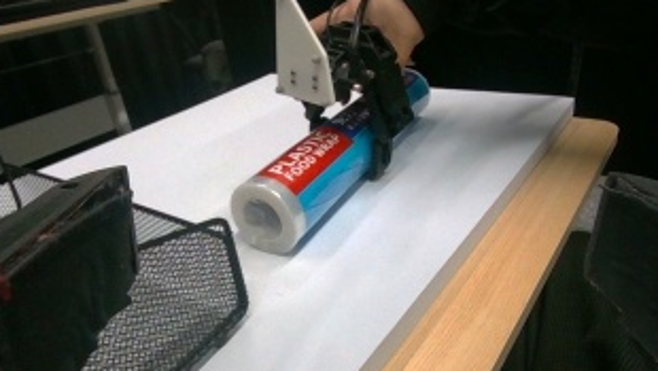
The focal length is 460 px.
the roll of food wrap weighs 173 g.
Query: Quick sanity check: the point at column 400, row 26 more than 0.19 m out from the camera? True or false?
Result: True.
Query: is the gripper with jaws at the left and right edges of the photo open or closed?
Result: wide open
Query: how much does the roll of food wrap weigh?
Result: the roll of food wrap weighs 173 g.
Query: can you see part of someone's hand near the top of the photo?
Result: yes, part of a hand is visible near the top.
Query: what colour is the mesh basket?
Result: black
Query: Is the point at column 5, row 240 more remote from the camera than the point at column 321, row 83? True or false?
Result: False.
Query: Are the camera and the roll located at column 321, row 174 separated by more than 0.2 m? True or false?
Result: True.
